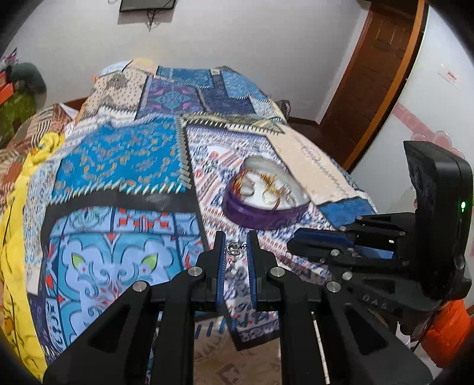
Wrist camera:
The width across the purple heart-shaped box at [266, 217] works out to 9.4 centimeters.
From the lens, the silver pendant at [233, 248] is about 17.9 centimeters away.
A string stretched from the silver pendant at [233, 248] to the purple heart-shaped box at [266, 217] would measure 4.7 centimeters.
